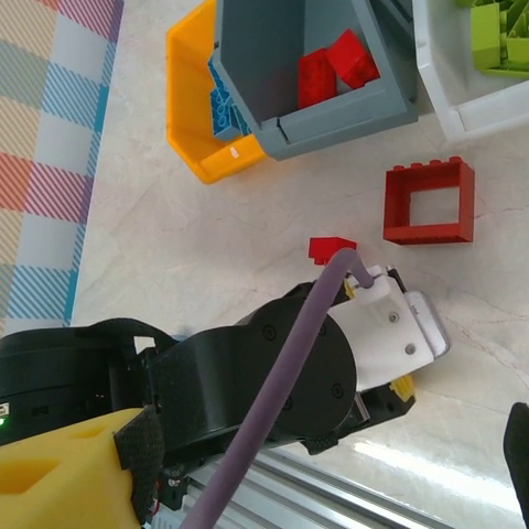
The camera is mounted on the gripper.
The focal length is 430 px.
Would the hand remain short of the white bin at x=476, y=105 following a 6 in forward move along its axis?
Yes
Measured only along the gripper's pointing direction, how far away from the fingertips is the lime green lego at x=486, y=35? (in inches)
Roughly 10.9 in
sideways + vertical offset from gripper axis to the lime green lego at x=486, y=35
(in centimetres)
11.1 cm to the right and 8.4 cm up
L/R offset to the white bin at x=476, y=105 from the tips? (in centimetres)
10.4 cm to the right
